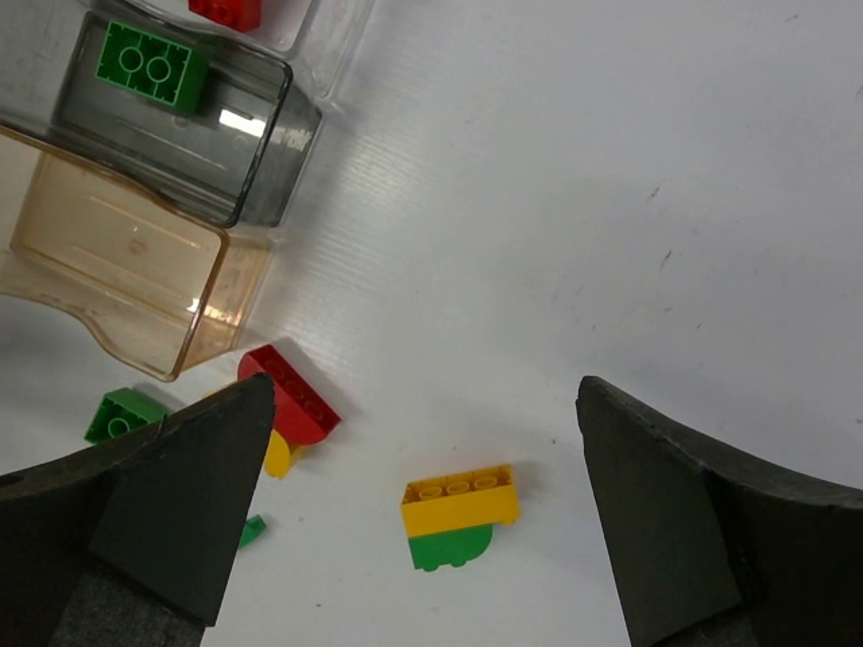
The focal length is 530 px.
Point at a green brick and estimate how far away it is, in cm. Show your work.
Pixel: (139, 61)
Opposite edges: (141, 95), (162, 38)
Apparent size = √((162 − 141)² + (95 − 38)²) = 61 px
Real size ≈ 3.2 cm
Distance from the camera = focal length × real size / apparent size = 530 × 3.2 / 61 = 27.8 cm
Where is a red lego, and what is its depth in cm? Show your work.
Pixel: (306, 418)
Opposite edges: (243, 356), (323, 440)
Apparent size = √((323 − 243)² + (440 − 356)²) = 116 px
Real size ≈ 6.3 cm
Distance from the camera = focal length × real size / apparent size = 530 × 6.3 / 116 = 28.8 cm
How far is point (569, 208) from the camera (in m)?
0.30
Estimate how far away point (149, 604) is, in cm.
8.9
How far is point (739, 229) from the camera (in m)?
0.29
